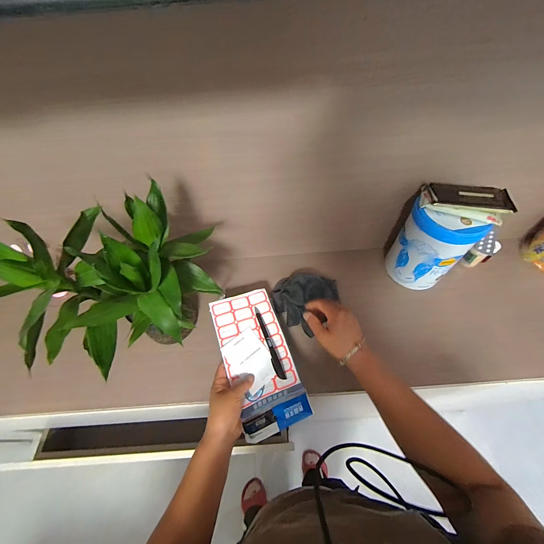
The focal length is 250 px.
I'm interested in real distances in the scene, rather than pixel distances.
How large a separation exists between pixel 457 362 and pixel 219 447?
48.4 centimetres

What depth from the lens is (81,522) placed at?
1.119 metres

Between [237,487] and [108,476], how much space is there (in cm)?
64.0

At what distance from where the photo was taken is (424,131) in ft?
1.407

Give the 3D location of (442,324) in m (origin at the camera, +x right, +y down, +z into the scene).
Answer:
(0.375, 0.115, 0.555)

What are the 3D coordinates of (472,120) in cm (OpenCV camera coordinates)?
(34.0, -25.6, 42.9)

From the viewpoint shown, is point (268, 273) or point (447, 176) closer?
point (447, 176)

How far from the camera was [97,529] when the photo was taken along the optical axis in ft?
3.707

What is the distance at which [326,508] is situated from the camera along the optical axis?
310 mm

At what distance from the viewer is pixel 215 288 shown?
0.416m

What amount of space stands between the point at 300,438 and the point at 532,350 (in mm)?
998

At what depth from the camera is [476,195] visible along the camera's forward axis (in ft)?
1.393

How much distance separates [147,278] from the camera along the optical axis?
35.2 cm

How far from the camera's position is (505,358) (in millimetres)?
510

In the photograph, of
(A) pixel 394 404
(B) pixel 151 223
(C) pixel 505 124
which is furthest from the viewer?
(C) pixel 505 124

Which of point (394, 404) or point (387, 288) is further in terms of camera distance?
point (387, 288)

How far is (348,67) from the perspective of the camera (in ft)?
1.181

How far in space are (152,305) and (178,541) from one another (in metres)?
0.294

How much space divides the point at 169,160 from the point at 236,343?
34.8 cm

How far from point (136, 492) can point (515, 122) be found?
1.864 meters

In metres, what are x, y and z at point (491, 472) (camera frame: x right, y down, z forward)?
(0.280, 0.255, 0.323)

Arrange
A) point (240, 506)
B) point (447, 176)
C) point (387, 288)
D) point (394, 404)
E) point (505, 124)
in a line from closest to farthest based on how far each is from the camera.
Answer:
point (394, 404), point (505, 124), point (447, 176), point (387, 288), point (240, 506)

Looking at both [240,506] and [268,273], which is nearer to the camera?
[268,273]
